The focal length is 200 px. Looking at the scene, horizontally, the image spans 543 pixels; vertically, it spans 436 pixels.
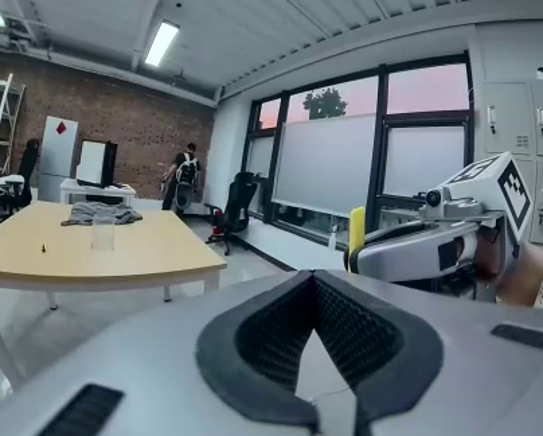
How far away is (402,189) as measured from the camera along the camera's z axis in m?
1.795

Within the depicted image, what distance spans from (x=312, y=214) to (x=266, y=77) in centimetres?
228.1

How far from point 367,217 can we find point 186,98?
14.247 feet

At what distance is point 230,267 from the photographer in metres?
2.705

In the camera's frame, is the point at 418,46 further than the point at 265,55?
No

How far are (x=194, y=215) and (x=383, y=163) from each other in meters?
4.022

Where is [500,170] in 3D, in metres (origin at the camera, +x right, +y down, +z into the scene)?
(0.198, -0.031, 0.107)

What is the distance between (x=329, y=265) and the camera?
235.1 centimetres

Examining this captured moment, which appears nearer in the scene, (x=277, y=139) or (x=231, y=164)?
(x=277, y=139)

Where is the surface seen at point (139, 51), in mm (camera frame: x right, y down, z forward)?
(-2226, -2402, 2323)

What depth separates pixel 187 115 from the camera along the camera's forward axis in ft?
13.275

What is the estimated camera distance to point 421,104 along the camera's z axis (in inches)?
59.39

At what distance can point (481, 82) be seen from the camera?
0.875 metres

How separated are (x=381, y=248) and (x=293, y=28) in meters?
2.782

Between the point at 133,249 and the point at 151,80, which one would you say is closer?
the point at 133,249

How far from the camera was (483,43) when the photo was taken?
73.1 cm

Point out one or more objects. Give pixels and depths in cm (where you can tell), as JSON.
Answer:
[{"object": "knife", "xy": [355, 232], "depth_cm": 15.6}, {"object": "small clear box", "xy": [102, 232]}]

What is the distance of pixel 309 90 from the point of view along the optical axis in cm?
264.7
